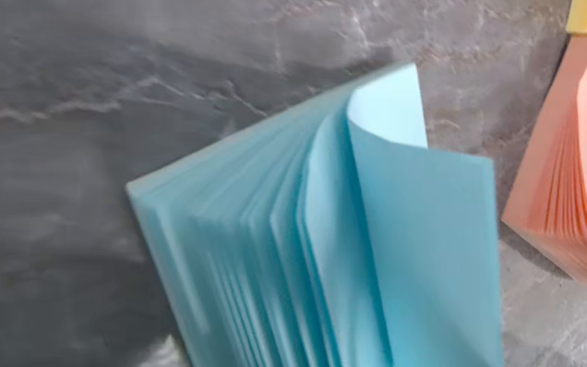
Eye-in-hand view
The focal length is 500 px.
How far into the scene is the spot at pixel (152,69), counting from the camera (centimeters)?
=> 10.0cm.
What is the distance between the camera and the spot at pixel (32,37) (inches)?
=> 3.5in.
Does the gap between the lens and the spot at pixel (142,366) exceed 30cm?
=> No.
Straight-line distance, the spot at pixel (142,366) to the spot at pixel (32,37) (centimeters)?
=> 6.4cm.
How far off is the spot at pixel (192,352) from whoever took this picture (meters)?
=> 0.115m.
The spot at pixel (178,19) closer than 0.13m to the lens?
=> Yes.
